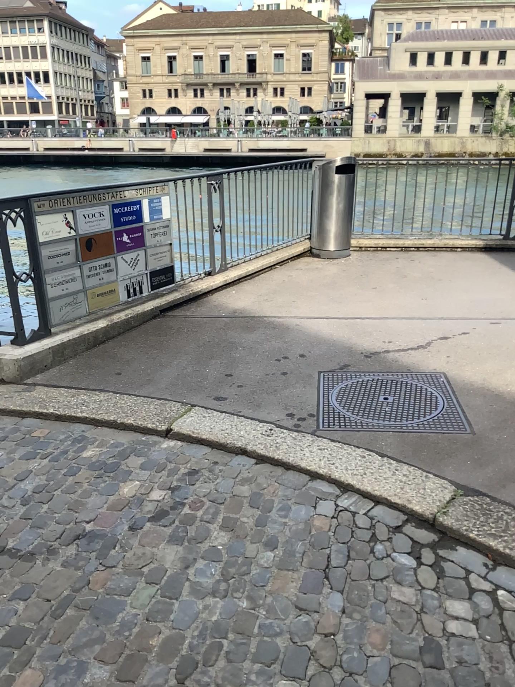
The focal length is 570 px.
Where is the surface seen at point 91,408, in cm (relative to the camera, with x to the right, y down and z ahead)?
(-102, 44, 351)

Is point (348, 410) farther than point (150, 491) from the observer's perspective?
Yes

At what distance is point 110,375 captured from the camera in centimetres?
389

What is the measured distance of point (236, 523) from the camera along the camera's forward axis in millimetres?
2436

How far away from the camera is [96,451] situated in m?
3.08

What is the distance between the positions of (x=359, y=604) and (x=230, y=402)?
1.68 meters

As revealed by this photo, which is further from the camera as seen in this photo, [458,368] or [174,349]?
[174,349]

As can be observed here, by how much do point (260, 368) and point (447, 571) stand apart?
2038 millimetres

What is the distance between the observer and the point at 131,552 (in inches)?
89.1

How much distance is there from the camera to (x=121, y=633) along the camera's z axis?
187cm

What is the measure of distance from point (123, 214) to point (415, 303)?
2.57 metres

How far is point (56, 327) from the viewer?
4.27m

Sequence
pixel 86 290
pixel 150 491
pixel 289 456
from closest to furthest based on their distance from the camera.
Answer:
pixel 150 491 → pixel 289 456 → pixel 86 290

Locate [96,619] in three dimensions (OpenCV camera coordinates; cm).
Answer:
(-54, 96, 193)

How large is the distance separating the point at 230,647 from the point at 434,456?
1.46m

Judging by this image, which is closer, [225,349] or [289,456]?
[289,456]

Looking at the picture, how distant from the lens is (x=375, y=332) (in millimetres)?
4410

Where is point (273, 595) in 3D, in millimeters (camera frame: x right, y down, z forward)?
(61, 924, 2025)

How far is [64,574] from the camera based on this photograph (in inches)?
84.8

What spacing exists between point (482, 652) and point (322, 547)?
68 cm

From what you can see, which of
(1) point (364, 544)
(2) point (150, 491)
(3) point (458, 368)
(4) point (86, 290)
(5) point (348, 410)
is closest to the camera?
(1) point (364, 544)

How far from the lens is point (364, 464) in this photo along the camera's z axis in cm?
280

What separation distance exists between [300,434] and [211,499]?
2.26 feet
